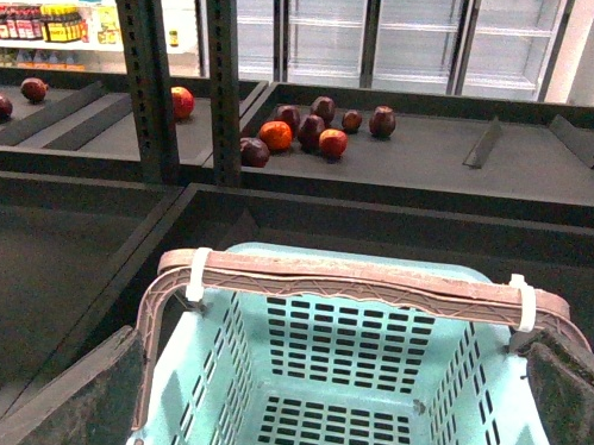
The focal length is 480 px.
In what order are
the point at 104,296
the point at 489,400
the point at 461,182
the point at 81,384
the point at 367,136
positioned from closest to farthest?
the point at 81,384, the point at 489,400, the point at 104,296, the point at 461,182, the point at 367,136

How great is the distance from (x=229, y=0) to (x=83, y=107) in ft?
3.634

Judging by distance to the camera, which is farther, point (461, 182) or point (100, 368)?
point (461, 182)

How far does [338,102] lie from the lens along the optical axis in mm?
1627

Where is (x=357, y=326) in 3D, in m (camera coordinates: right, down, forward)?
(0.069, 0.119, 0.540)

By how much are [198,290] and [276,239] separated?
0.596m

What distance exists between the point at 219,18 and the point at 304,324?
20.40 inches

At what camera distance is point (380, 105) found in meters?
1.624

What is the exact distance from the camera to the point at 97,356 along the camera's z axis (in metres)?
0.085

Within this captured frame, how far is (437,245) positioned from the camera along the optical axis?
2.900 ft

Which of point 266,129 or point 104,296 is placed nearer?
point 104,296

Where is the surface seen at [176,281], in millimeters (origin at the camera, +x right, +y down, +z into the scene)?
(-78, 38, 307)

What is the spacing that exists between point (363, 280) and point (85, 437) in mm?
228

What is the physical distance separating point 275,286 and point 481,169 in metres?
1.068

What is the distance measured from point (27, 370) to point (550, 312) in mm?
531

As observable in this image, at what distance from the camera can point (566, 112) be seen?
1.535 metres

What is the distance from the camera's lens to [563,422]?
0.286 ft

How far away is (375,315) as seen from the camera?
0.530 m

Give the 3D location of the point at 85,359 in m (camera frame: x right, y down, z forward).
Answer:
(-0.038, 0.024, 0.083)

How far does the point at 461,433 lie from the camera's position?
44.4 cm

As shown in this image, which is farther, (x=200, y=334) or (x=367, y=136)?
(x=367, y=136)

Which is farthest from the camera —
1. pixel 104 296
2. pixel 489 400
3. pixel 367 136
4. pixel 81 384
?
pixel 367 136

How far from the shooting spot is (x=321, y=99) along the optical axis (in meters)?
1.462
